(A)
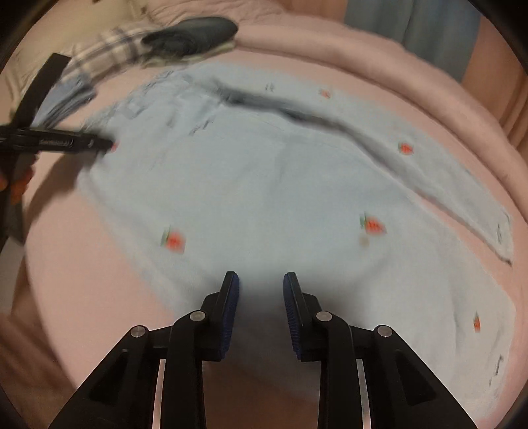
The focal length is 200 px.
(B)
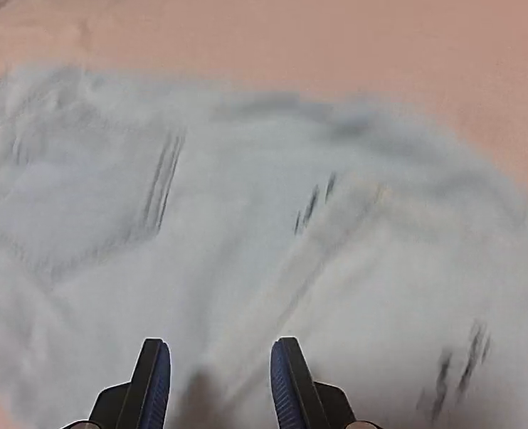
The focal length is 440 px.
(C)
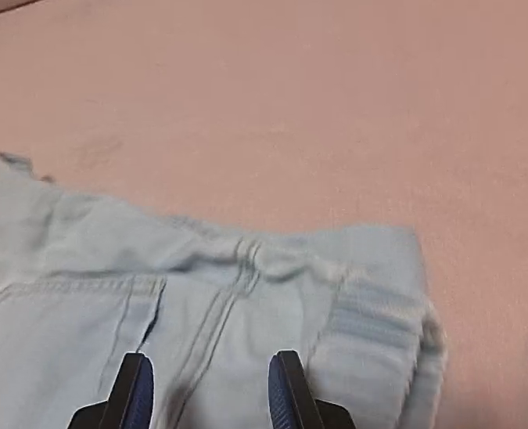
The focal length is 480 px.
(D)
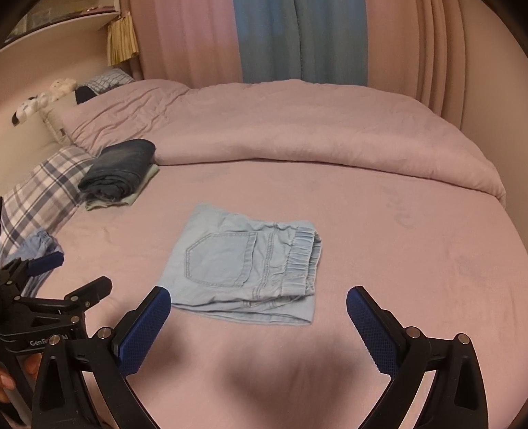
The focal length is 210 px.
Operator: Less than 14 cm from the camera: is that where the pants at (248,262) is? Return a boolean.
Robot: false
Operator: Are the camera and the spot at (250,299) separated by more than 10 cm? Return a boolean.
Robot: true
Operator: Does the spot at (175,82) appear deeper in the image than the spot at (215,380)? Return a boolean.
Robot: true
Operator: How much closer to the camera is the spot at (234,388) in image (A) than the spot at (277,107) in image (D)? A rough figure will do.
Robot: 66 cm
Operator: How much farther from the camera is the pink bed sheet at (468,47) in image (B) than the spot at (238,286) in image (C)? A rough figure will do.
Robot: 9 cm
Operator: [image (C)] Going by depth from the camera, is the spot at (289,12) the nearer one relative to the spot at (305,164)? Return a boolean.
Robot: false
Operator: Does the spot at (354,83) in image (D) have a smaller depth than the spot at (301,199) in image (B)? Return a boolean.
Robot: false
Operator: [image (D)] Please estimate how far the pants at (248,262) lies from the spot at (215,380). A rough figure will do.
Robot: 18 cm
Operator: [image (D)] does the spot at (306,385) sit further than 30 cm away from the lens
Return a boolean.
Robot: false
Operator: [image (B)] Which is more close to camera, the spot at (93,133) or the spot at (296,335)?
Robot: the spot at (296,335)
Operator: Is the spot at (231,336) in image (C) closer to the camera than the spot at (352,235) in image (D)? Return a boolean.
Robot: true
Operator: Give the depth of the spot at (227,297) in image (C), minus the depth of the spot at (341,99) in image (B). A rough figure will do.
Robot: -7 cm
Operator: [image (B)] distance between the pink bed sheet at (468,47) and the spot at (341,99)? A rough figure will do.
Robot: 11 cm
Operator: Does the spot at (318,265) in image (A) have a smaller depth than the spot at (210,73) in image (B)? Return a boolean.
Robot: true
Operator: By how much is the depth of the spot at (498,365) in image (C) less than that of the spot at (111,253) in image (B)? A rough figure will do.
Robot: 4 cm
